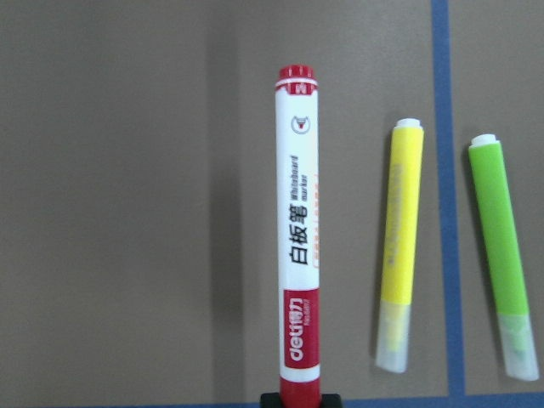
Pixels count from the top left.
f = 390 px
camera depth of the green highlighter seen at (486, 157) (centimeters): 20.5
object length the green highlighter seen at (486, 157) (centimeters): 13.5
